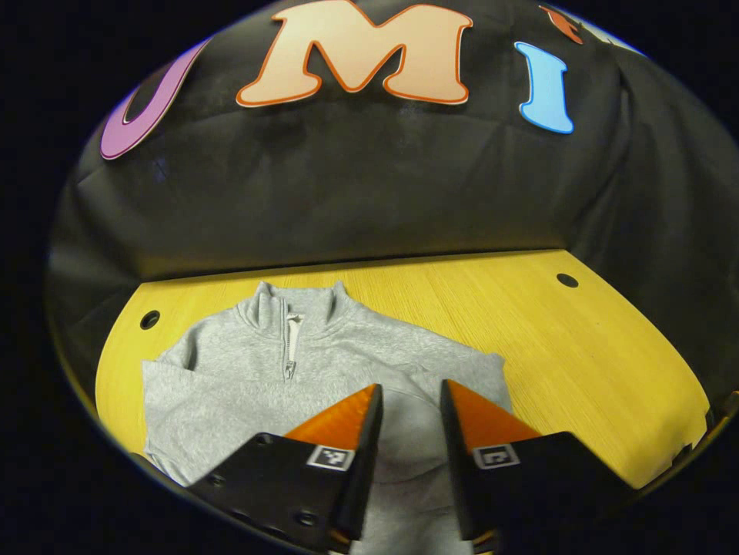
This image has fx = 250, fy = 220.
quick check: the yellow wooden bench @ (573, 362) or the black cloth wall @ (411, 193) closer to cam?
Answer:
the yellow wooden bench
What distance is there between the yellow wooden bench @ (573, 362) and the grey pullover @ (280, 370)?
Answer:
15.4 inches
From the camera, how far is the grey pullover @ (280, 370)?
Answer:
10.3 inches
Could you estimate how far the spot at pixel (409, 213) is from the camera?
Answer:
16.9 inches
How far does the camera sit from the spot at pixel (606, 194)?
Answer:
16.9 inches
